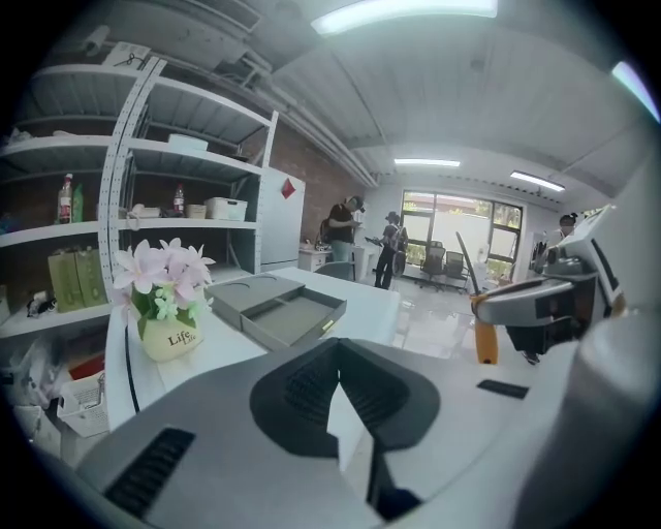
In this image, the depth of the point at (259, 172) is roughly 3 feet.
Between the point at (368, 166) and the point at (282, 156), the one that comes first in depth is the point at (282, 156).
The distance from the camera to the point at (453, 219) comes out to 12 feet.
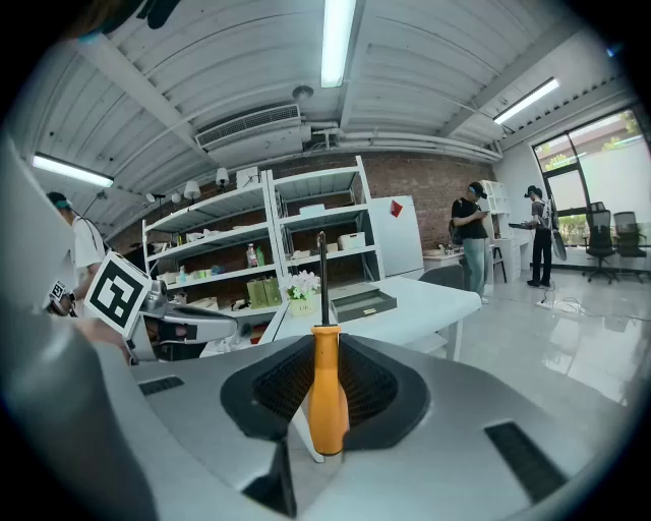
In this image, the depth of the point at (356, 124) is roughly 6 feet.
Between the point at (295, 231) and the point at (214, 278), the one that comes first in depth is the point at (214, 278).
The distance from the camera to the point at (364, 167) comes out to 7 feet.
